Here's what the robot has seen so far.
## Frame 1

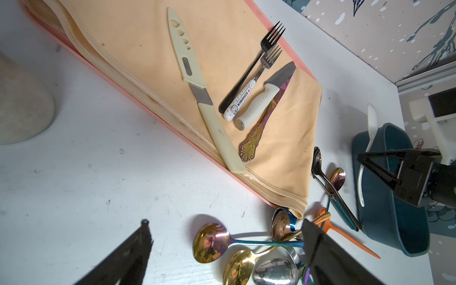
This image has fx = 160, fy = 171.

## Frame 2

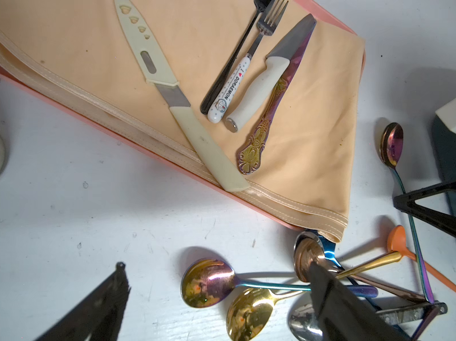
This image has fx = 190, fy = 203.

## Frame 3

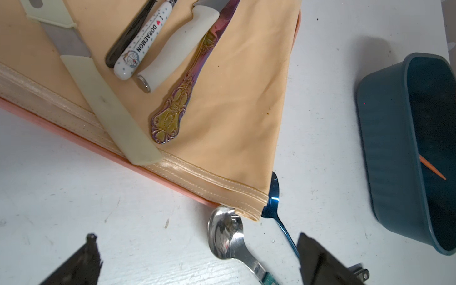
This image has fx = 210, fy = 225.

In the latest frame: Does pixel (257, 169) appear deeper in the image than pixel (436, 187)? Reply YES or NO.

NO

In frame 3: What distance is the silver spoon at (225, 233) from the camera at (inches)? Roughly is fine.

8 inches

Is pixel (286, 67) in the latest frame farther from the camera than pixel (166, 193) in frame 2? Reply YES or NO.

YES

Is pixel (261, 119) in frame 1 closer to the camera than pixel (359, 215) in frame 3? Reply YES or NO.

YES

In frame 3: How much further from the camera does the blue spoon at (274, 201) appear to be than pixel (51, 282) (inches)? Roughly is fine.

7 inches

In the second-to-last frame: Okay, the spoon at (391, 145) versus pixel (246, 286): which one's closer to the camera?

Pixel (246, 286)

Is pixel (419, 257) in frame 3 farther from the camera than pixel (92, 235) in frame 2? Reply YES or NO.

YES

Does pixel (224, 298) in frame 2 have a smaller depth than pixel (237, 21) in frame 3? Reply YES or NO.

YES

